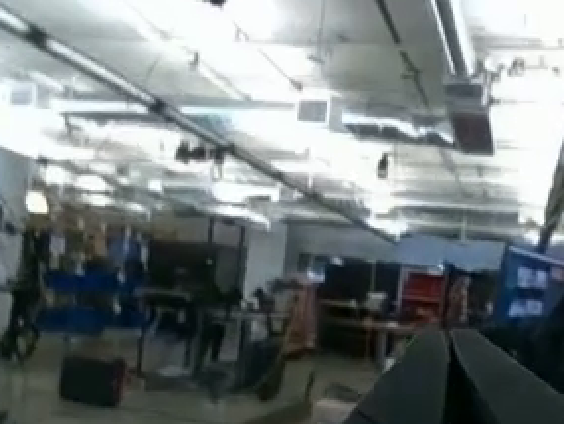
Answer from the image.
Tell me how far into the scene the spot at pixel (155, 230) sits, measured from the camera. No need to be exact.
Close to 582 cm.
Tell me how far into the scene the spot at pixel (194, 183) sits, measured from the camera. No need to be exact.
Close to 591 cm.
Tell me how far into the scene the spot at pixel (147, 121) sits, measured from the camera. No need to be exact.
Close to 573 cm.
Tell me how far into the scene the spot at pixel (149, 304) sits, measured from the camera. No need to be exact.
Close to 565 cm.
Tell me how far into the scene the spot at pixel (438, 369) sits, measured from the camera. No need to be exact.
Close to 8 cm.
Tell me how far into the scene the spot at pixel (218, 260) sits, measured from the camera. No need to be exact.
Close to 567 cm.
